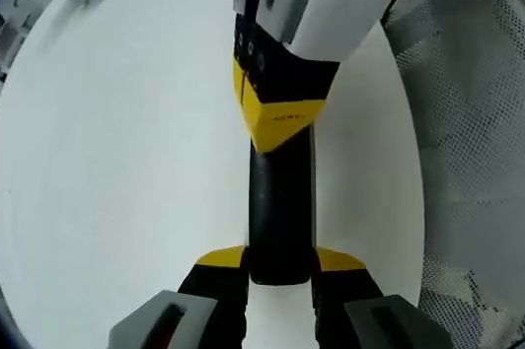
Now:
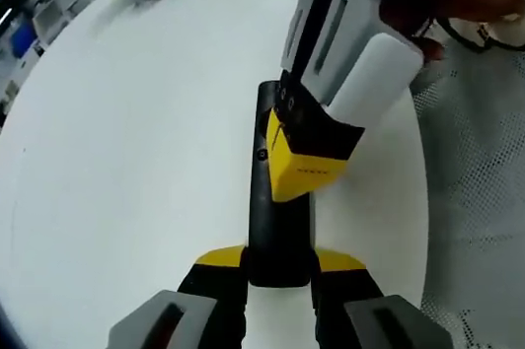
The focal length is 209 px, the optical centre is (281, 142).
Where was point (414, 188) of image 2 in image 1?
[406, 154]
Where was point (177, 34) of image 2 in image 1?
[132, 24]
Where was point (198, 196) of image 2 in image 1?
[189, 199]
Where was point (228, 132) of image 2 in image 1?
[204, 124]
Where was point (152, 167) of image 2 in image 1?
[135, 177]
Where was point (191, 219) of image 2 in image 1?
[188, 223]
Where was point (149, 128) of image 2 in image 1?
[123, 136]
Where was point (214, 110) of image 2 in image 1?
[185, 102]
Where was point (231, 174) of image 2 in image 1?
[217, 170]
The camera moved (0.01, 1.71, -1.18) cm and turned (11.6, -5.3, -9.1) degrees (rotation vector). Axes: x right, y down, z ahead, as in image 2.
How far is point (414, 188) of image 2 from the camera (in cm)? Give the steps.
Same point in image 1: (406, 154)
Lens distortion: too large to triangulate
Estimated depth ≈ 14.3 cm
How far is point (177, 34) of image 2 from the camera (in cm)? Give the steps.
Same point in image 1: (132, 24)
Lens distortion: too large to triangulate
Estimated depth ≈ 22.9 cm
